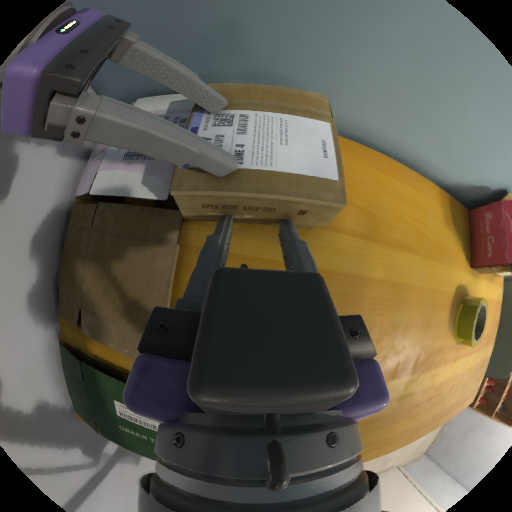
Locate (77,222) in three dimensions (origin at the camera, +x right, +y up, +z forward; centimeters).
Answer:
(-26.2, 4.9, 19.2)

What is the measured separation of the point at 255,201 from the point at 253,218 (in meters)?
0.03

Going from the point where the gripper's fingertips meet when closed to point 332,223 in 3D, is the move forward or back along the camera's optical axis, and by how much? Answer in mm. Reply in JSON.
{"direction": "forward", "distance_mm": 53}

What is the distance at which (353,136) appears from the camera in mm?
242

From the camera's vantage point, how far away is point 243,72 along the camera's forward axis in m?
0.16

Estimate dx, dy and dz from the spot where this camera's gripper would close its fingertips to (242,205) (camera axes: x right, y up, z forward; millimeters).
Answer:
(-11, 13, -20)

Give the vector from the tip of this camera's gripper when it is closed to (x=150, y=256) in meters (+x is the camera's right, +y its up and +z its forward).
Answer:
(-0.116, -0.027, 0.023)

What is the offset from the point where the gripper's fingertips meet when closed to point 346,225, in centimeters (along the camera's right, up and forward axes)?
(11.4, 1.1, 5.4)

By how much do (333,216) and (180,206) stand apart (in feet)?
0.43

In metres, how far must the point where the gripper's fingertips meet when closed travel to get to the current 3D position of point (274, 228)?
0.05

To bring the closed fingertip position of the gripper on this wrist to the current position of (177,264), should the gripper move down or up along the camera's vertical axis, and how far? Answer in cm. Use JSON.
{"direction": "down", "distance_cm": 3.7}

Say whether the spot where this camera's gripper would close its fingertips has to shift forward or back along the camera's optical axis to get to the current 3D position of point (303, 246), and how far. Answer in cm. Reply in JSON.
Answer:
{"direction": "back", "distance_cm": 4.1}

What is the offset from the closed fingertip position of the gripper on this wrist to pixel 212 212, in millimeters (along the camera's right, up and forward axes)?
(-37, 10, -9)

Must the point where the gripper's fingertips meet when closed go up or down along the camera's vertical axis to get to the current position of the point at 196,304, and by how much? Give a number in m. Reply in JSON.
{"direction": "down", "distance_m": 0.047}

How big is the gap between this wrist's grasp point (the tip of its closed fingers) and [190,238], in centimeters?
8.6

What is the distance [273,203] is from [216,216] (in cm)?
5.3

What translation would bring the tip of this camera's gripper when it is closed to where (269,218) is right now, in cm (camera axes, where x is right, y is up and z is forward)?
(1.1, 0.6, -0.3)

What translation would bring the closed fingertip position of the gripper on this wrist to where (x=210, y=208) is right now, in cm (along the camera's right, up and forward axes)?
(-3.8, 1.2, -1.5)

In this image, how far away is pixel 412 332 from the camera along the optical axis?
21.4cm

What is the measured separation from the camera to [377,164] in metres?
0.23
